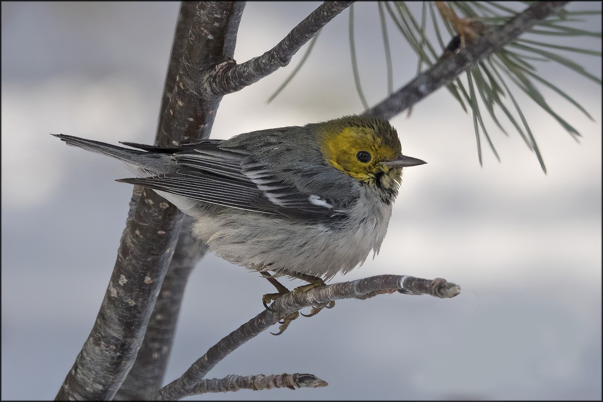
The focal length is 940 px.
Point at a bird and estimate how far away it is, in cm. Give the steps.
Position in the image: (281, 193)
Edges: (58, 136), (392, 202)
Apparent span = √((392 - 58)² + (202 - 136)²) = 340 px
Physical span ≈ 11.0 cm
Depth = focal length · physical span / apparent span = 940 · 11.0 / 340 = 30.4 cm
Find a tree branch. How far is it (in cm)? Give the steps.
Position in the image: (258, 383)
Edges: (193, 389), (325, 381)
Apparent span = √((325 - 193)² + (389 - 381)²) = 132 px
Physical span ≈ 3.9 cm
Depth = focal length · physical span / apparent span = 940 · 3.9 / 132 = 27.8 cm
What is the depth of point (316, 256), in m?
0.29
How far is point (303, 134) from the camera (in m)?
0.32
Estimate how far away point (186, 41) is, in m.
0.29
